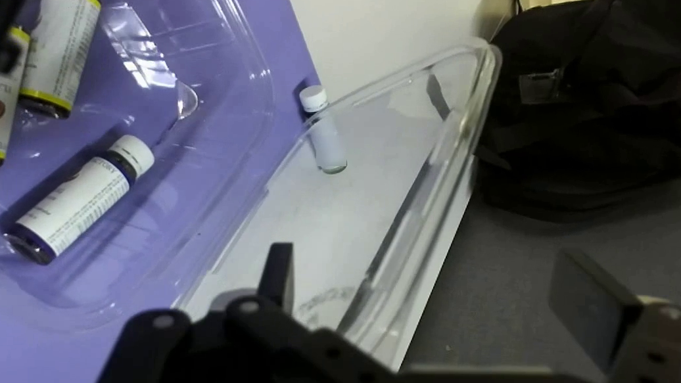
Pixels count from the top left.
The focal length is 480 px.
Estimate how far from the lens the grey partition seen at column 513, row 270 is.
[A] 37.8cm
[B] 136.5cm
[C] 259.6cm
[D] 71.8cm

[D] 71.8cm

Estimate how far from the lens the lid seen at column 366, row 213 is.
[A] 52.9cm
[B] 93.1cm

[A] 52.9cm

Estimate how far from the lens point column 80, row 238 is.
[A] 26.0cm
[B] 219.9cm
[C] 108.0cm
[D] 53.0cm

[A] 26.0cm

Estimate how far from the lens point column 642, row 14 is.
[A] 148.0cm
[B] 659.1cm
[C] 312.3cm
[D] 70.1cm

[D] 70.1cm

